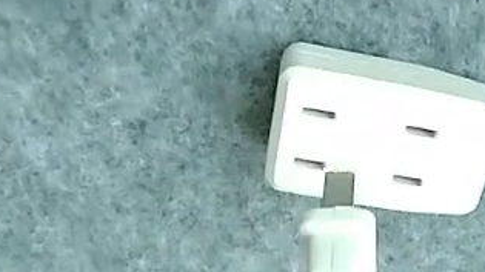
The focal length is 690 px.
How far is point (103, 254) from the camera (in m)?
0.184
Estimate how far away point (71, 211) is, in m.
0.178
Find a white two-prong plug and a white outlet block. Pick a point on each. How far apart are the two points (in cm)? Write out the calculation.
White two-prong plug: at (334, 266), depth ≈ 12.9 cm
White outlet block: at (379, 148), depth ≈ 14.9 cm
Difference across the image ≈ 2.6 cm
Depth difference = 14.9 − 12.9 = 2.0 cm
Straight-line distance = √(difference across the image² + depth difference²) = √(2.6² + 2.0²) = 3.3 cm
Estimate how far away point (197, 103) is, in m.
0.165
